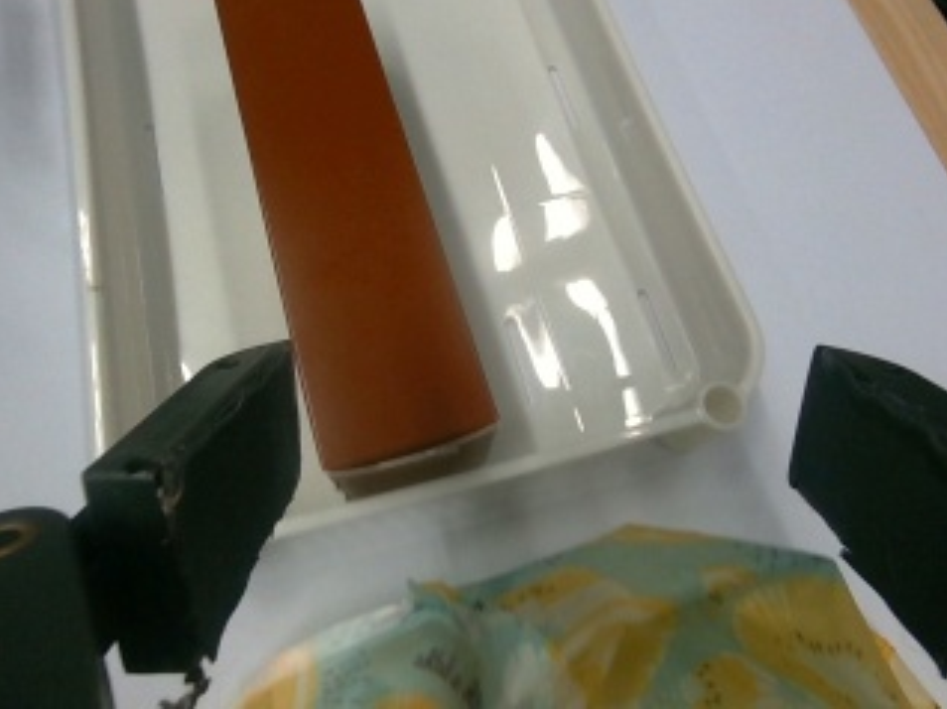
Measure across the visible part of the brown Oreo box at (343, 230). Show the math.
Actual size: about 4.6 cm
Edge pixels: (271, 249), (427, 210)
Apparent size = sqrt((427 - 271)^2 + (249 - 210)^2) = 161 px
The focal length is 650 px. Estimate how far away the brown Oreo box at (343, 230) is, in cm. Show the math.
Depth = focal length * actual size / apparent size = 650 * 4.6 / 161 = 18.6 cm
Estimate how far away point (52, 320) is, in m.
0.230
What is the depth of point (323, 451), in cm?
16.6
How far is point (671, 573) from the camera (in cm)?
14.6
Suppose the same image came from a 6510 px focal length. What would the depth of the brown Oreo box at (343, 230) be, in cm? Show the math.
Depth = focal length * actual size / apparent size = 6510 * 4.6 / 161 = 186.0 cm
